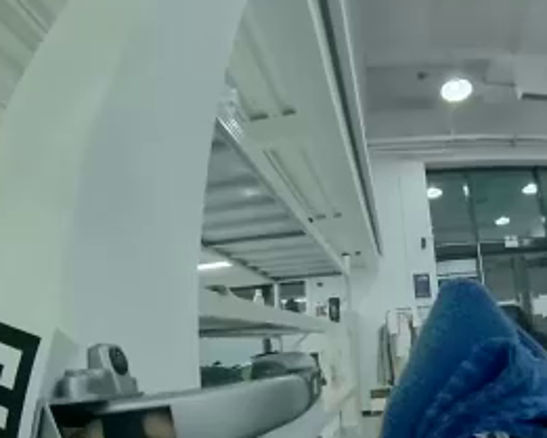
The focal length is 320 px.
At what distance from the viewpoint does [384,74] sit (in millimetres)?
5639

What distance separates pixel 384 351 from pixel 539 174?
506.3 centimetres

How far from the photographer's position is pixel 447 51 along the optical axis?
4879 mm

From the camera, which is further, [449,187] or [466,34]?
[449,187]

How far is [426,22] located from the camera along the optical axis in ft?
14.938

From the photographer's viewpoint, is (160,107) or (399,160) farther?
(399,160)

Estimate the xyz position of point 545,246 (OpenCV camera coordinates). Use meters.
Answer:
(5.192, 0.351, 4.584)

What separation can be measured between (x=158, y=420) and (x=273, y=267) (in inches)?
81.74

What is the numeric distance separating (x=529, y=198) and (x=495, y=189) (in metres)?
0.766

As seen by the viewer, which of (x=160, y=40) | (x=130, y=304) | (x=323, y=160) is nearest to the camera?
(x=130, y=304)

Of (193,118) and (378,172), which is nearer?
(193,118)

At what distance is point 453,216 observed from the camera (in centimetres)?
556.0

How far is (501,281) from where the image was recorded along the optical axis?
15.531 feet

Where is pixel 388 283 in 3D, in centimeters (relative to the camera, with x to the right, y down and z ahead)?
(199.1, 114.4, 530.3)

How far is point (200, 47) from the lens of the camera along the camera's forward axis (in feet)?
1.697

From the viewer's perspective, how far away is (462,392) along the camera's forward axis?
0.225 ft

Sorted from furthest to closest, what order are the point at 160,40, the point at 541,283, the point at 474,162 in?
the point at 474,162 > the point at 541,283 > the point at 160,40

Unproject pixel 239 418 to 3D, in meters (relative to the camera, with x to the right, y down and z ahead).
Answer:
(-0.024, 0.098, 0.149)

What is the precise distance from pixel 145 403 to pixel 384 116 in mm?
6933

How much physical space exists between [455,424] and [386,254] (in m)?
5.814

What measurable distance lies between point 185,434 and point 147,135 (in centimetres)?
34.0

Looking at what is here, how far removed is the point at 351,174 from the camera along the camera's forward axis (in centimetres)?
257.4

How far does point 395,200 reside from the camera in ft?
19.069
